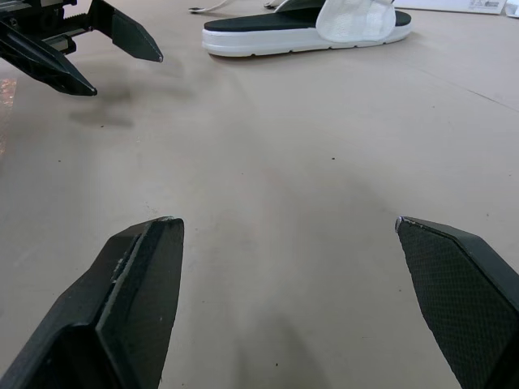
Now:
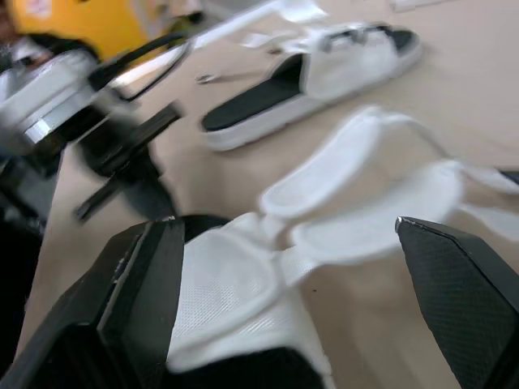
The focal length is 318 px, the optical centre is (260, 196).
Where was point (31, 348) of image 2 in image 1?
on the gripper
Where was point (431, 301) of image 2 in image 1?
on the gripper
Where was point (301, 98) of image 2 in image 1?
[309, 29]
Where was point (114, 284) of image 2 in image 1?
on the gripper
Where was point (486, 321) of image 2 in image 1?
on the gripper
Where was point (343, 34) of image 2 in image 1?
out of view
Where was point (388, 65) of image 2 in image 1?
[386, 28]
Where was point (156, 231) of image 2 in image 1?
on the gripper
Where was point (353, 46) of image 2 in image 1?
out of view
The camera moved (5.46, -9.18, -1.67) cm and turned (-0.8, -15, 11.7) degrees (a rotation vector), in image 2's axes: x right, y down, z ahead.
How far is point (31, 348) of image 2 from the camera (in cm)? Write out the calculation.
In image 1: it moves with the camera, so can't triangulate
Estimated depth ≈ 5.4 cm
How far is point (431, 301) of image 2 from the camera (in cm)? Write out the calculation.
In image 1: it moves with the camera, so can't triangulate
Estimated depth ≈ 8.3 cm
